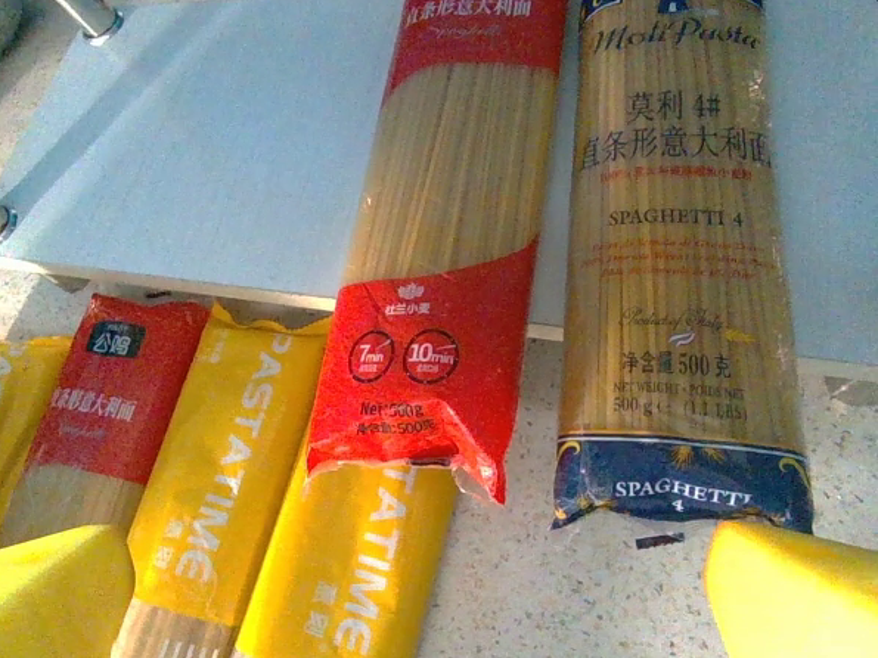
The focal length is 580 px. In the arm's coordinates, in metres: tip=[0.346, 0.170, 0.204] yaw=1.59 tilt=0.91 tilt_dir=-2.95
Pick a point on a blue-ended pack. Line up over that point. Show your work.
Blue-ended pack: at (664, 245)
Where the gripper would land: (510, 584)
Gap right in the picture ≈ 0.072 m
Gap up in the picture ≈ 0.109 m
Picture right, in the arm's axes = (cos(yaw), sin(yaw)) = (cos(1.59), sin(1.59)) = (-0.019, 1.000)
Picture up, in the arm's axes = (-sin(yaw), cos(yaw)) = (-1.000, -0.019)
Move = gap right × picture right + gap up × picture up = 0.072 × (-0.019, 1.000) + 0.109 × (-1.000, -0.019) = (-0.110, 0.070) m
Target = tip + move = (0.346, 0.170) + (-0.110, 0.070) = (0.236, 0.240) m
Length of the move = √((-0.110)² + 0.070²) = 0.130 m
Lined up before the move (within 0.02 m)? 0.130 ≥ 0.02, so no
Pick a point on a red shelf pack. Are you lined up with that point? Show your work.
Red shelf pack: at (443, 230)
Where the gripper would land: (510, 584)
Gap right in the picture ≈ -0.009 m
Gap up in the picture ≈ 0.129 m
Picture right, in the arm's axes = (cos(yaw), sin(yaw)) = (cos(1.59), sin(1.59)) = (-0.019, 1.000)
Picture up, in the arm's axes = (-sin(yaw), cos(yaw)) = (-1.000, -0.019)
Move = gap right × picture right + gap up × picture up = -0.009 × (-0.019, 1.000) + 0.129 × (-1.000, -0.019) = (-0.129, -0.011) m
Target = tip + move = (0.346, 0.170) + (-0.129, -0.011) = (0.217, 0.159) m
Length of the move = √((-0.129)² + (-0.011)²) = 0.129 m
Lined up (within 0.02 m)? 0.129 ≥ 0.02, so no
